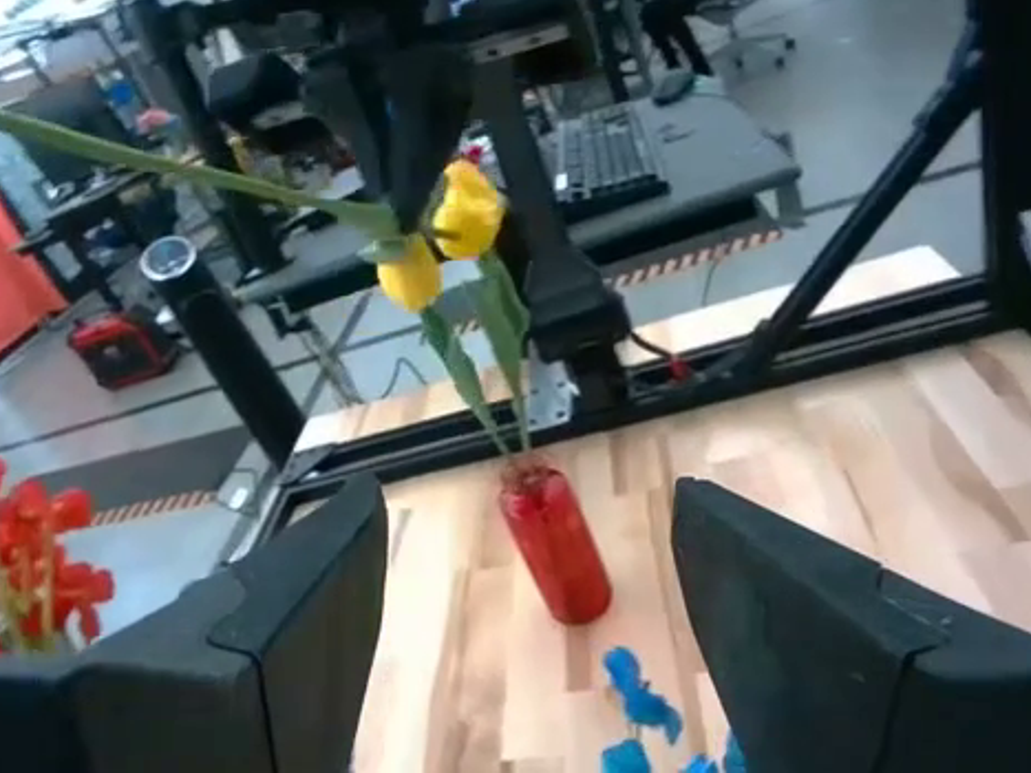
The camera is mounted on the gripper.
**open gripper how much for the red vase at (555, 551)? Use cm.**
5.0 centimetres

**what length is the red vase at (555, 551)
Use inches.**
5.4 inches

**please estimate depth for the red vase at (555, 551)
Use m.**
0.495 metres

